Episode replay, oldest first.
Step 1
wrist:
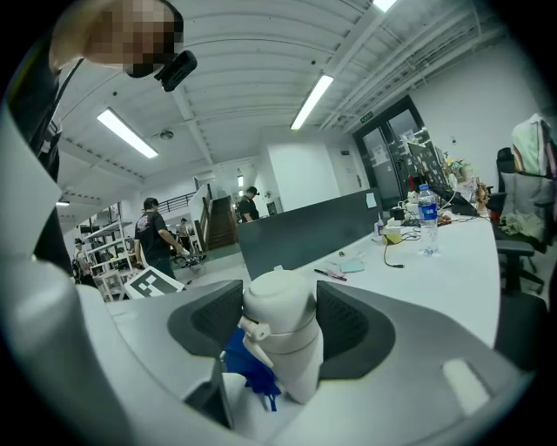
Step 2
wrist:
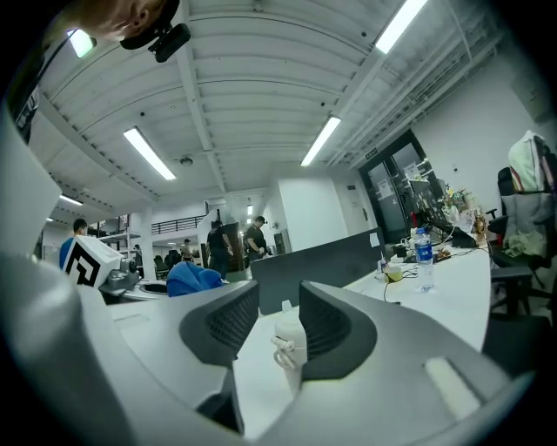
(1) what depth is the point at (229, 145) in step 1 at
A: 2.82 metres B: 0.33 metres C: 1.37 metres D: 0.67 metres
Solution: A
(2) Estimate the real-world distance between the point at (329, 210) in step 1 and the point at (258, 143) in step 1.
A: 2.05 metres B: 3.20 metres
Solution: B
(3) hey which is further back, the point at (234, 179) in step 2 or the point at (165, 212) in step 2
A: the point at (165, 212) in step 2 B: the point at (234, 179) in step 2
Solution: A
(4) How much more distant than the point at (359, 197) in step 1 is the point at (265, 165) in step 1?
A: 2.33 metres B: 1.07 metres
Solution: A
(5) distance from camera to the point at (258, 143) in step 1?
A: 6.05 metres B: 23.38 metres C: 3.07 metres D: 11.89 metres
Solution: C
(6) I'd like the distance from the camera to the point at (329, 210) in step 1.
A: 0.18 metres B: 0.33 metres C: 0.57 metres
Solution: C
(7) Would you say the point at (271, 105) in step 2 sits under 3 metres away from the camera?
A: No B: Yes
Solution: B
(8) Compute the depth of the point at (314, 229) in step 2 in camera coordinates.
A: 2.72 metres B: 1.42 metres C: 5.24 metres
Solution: A
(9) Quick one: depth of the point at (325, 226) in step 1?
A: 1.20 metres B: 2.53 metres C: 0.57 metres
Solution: C
